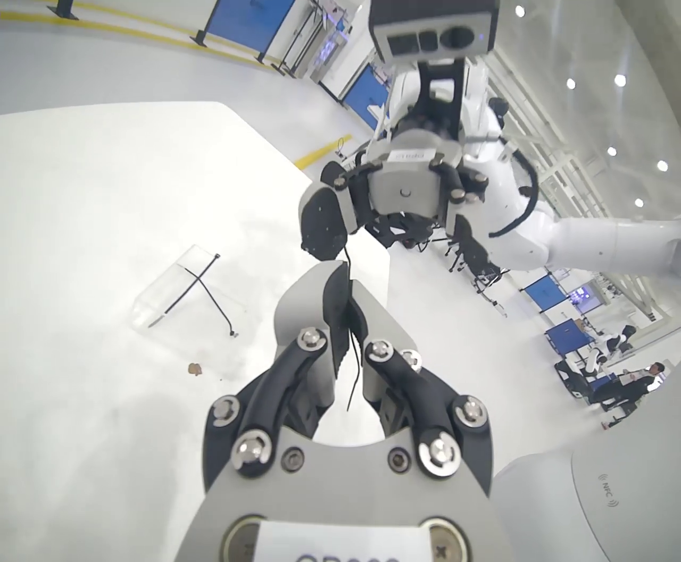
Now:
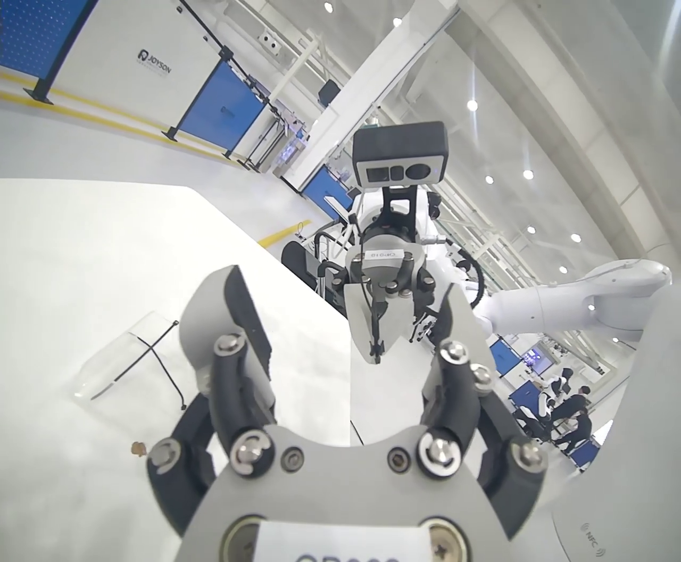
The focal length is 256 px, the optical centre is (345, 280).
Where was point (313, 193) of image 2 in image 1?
[355, 102]
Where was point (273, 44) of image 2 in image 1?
out of view
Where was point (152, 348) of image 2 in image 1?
[199, 278]
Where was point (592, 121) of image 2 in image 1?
out of view
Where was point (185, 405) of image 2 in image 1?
[232, 333]
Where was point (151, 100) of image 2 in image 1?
[175, 0]
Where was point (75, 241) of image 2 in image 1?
[112, 172]
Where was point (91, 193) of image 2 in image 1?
[121, 117]
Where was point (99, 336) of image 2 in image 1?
[148, 268]
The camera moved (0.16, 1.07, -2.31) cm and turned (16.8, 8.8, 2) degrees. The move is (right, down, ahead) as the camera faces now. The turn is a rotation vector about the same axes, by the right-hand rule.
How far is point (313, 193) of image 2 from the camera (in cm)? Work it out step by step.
Same point in image 1: (355, 102)
Lens distortion: small
Corrected for the turn = (355, 102) rotated by (-16.8, -8.8, -2) degrees = (312, 196)
Parallax in y = 196 − 193 = 3 px, too small to triangulate
Estimated depth ≈ 489.0 cm
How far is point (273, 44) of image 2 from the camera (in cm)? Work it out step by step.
Same point in image 1: out of view, so can't triangulate
Estimated depth ≈ 413.8 cm
